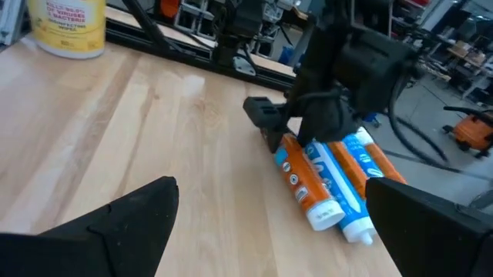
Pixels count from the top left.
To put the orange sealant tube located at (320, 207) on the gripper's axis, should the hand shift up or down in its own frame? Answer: down
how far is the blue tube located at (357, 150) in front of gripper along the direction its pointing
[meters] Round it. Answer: 0.34 m
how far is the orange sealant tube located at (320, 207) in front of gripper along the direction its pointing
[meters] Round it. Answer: 0.19 m
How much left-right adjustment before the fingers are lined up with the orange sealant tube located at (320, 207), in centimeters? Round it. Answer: right 9 cm
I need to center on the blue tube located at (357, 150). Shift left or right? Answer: right
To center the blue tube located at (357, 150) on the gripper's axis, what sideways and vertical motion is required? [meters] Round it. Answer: right 0.20 m and down 0.13 m
